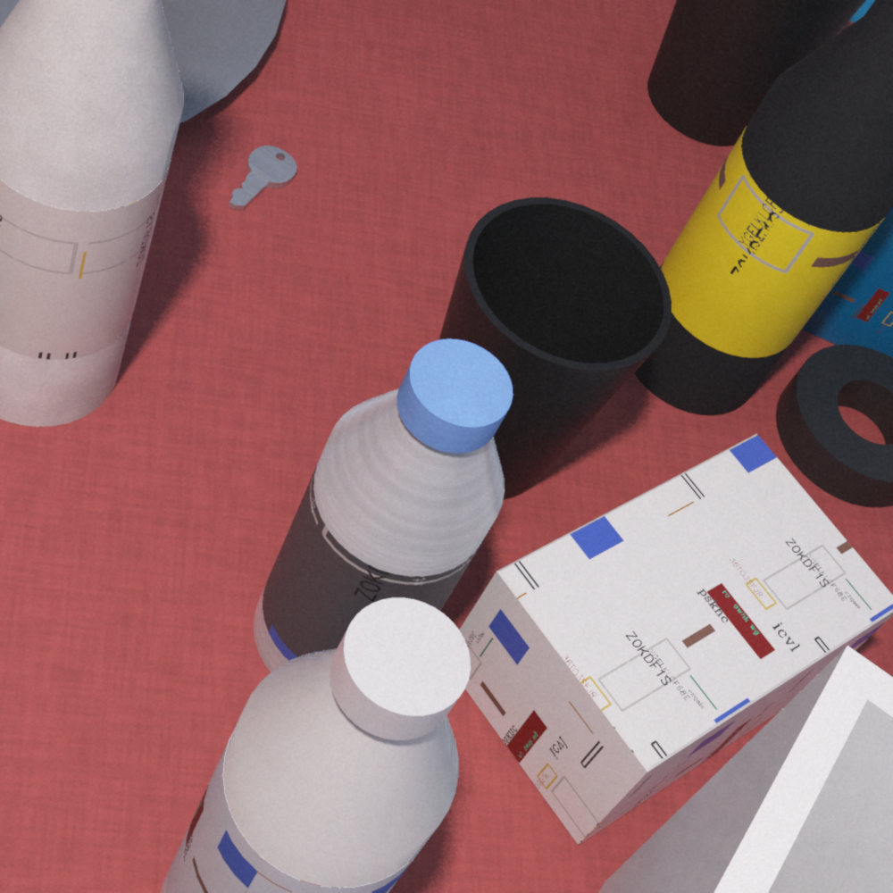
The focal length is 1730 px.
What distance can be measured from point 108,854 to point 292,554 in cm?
10.7

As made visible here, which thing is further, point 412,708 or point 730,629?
point 730,629

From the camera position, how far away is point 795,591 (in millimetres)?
585

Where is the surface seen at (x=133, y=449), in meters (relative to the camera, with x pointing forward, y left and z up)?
(0.612, 0.111, -0.001)

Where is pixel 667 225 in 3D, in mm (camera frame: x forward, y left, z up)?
(759, -97, 97)

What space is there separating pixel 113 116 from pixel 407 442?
12.5 centimetres

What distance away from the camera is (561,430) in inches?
23.71

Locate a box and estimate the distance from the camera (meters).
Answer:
[664, 632], 0.559 meters

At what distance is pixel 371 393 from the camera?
65.8 centimetres

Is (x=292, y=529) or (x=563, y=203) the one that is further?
(x=563, y=203)

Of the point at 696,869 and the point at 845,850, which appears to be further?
the point at 845,850

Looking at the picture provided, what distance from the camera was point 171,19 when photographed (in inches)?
28.64

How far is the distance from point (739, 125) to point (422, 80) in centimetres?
14.7

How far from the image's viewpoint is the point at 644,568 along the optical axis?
1.874 ft

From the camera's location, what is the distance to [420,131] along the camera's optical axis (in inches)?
29.37

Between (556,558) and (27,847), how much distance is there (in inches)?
7.39

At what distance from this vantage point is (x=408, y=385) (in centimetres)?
47.5

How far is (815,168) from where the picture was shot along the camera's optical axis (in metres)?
0.592
